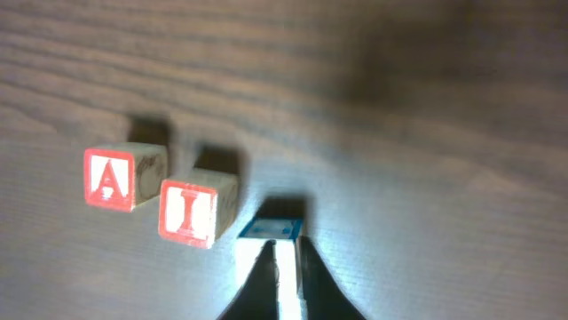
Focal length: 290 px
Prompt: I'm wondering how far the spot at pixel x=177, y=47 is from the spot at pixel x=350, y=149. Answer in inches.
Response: Best guess: 4 in.

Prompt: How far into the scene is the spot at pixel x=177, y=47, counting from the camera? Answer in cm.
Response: That's 16 cm.

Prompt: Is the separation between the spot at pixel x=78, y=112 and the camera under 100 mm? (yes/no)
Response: no

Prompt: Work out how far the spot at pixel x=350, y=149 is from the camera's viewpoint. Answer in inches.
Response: Maybe 6 in.

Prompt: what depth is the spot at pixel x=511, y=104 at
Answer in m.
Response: Around 0.13 m.

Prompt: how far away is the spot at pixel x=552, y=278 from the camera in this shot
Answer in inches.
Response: 5 in or so.

